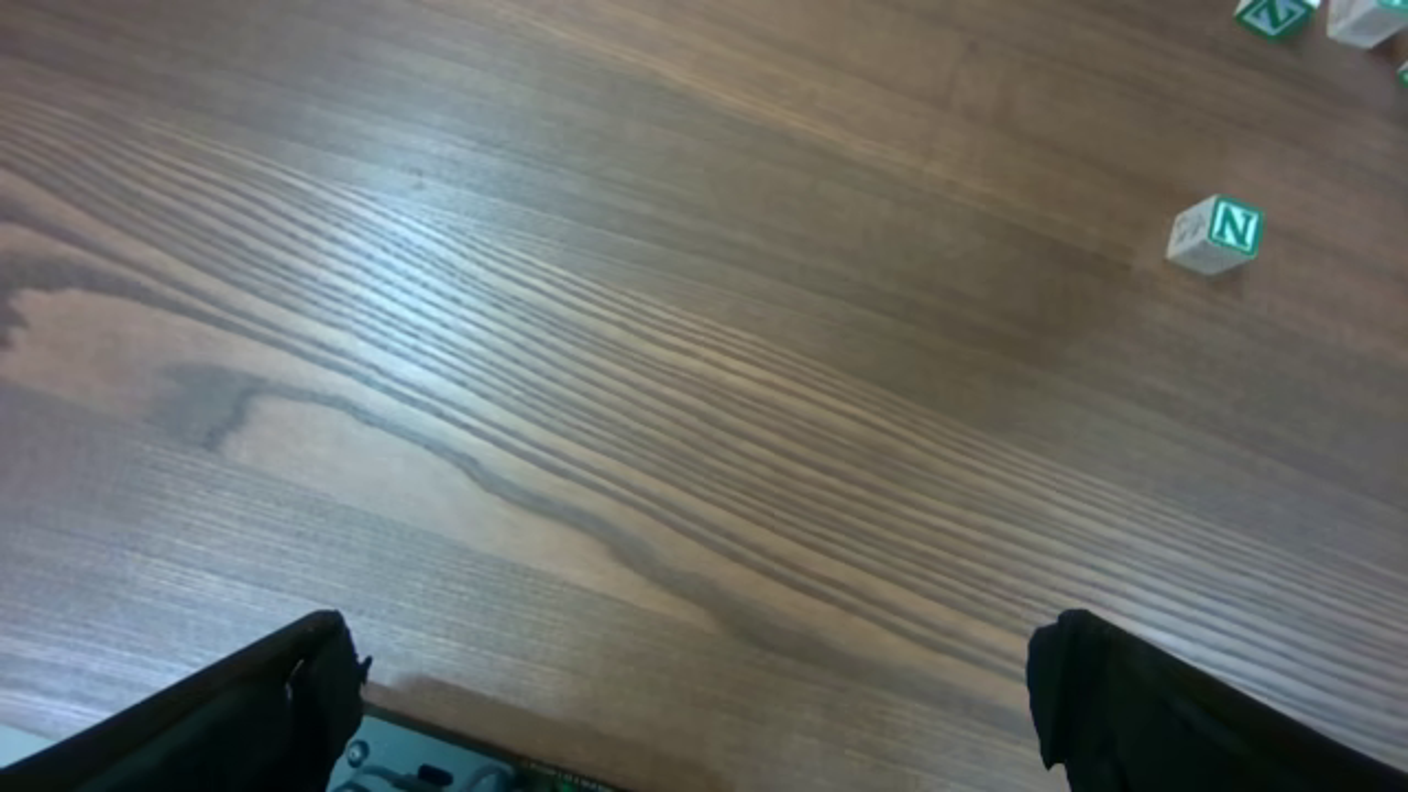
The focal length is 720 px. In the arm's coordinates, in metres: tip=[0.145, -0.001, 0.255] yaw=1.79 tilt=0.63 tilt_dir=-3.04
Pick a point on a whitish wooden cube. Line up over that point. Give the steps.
Whitish wooden cube: at (1215, 240)
Where the gripper would land: (656, 554)
Gap right in the picture ≈ 0.299 m
Gap up in the picture ≈ 0.169 m
Picture right, in the arm's axes = (cos(yaw), sin(yaw)) = (cos(1.79), sin(1.79)) = (-0.217, 0.976)
Picture up, in the arm's axes = (-sin(yaw), cos(yaw)) = (-0.976, -0.217)
Move = gap right × picture right + gap up × picture up = 0.299 × (-0.217, 0.976) + 0.169 × (-0.976, -0.217) = (-0.230, 0.255) m
New position = tip + move = (0.145, -0.001) + (-0.230, 0.255) = (-0.085, 0.254) m
Length of the move = √((-0.230)² + 0.255²) = 0.343 m
Lined up already (within 0.02 m)? 0.343 ≥ 0.02, so no
